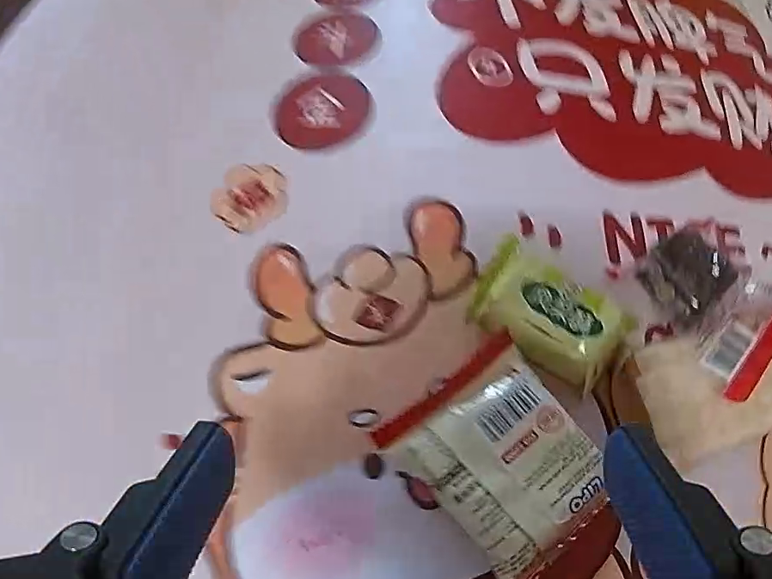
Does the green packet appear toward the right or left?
Right.

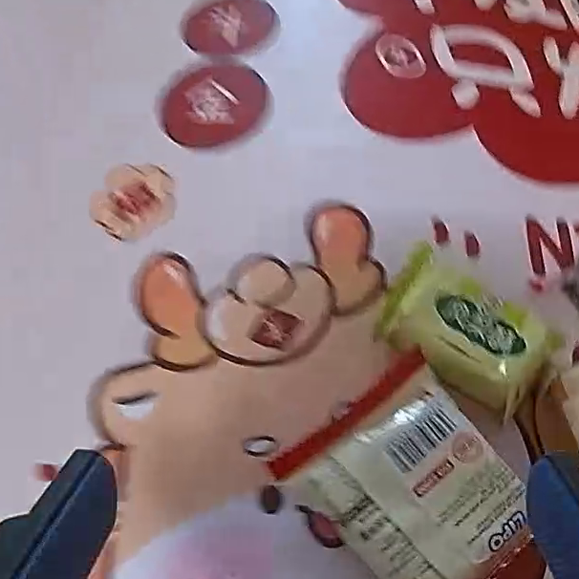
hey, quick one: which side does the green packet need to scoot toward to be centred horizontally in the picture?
Left.

